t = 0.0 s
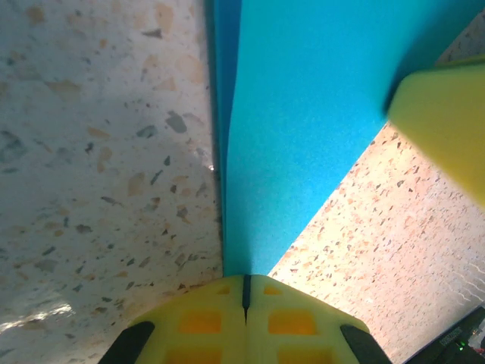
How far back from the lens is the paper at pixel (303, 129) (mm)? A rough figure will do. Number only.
76
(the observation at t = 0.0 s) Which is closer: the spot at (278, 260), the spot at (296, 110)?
spot at (296, 110)
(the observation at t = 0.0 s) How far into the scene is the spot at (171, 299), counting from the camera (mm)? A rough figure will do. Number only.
80
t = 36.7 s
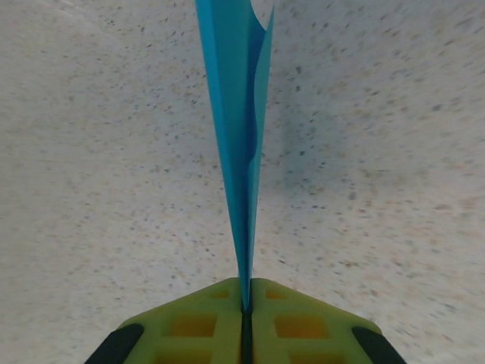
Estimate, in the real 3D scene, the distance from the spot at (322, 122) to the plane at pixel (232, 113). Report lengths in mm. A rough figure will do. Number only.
120
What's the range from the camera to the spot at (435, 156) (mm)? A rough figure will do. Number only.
155
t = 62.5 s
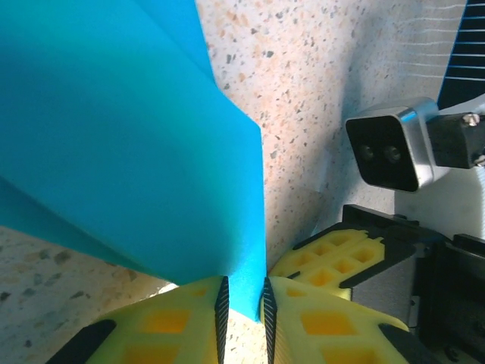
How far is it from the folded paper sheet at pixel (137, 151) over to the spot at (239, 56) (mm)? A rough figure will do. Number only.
43
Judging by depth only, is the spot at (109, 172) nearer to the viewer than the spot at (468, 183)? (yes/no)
yes
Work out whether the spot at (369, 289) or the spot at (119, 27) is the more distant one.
spot at (369, 289)
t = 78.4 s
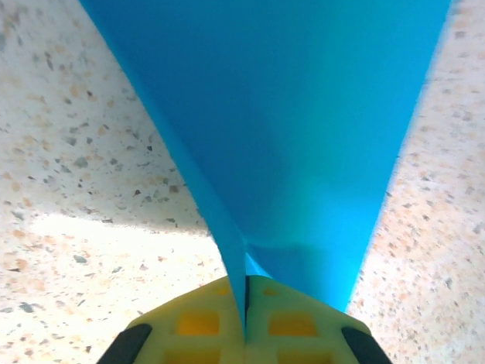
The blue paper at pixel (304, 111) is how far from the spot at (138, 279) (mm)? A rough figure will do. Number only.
84
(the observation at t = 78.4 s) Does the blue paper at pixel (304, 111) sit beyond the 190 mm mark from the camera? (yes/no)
no
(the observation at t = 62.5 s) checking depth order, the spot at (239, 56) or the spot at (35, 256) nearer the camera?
spot at (35, 256)
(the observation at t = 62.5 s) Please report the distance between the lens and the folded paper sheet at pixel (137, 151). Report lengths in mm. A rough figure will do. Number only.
78
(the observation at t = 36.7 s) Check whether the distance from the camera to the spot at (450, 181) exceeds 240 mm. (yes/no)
no
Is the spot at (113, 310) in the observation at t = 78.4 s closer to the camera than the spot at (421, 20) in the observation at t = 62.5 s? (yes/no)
yes
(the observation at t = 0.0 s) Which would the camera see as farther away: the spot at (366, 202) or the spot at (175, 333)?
spot at (366, 202)
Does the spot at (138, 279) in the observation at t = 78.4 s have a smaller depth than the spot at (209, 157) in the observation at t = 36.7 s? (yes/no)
yes
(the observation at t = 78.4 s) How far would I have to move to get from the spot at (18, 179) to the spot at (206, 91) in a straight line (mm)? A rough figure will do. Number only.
62
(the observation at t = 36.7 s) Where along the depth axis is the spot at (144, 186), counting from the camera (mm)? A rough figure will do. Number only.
236
